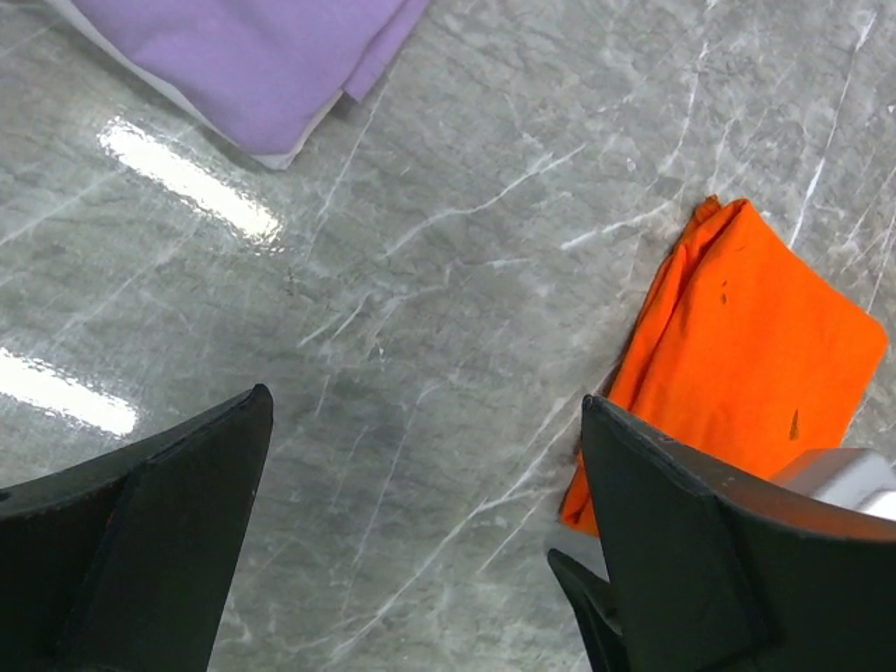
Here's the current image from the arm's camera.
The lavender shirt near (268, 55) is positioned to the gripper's left.
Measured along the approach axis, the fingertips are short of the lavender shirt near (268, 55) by 12.1 cm.
